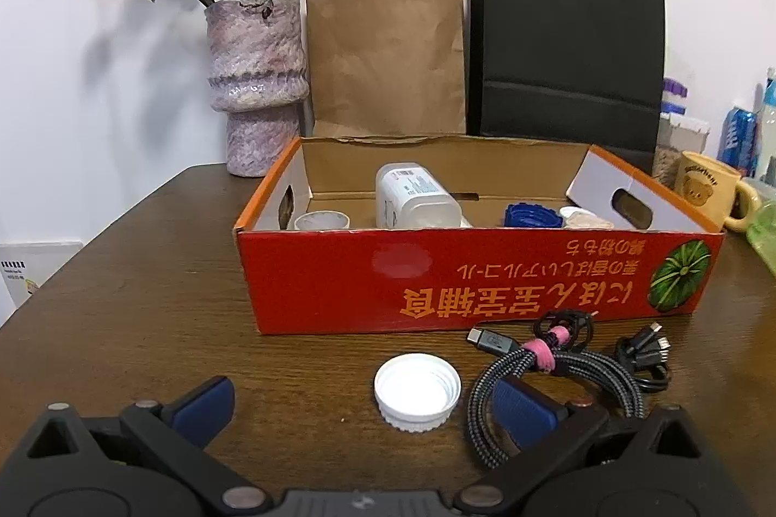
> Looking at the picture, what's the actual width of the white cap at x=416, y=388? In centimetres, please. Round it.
4 centimetres
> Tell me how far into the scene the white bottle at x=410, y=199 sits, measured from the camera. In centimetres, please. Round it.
25 centimetres
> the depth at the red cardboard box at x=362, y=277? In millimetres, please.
217 millimetres
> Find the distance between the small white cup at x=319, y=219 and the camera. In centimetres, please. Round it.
33 centimetres
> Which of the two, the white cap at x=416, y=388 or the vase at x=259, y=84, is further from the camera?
The vase
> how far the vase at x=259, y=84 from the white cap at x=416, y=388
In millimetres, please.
410 millimetres
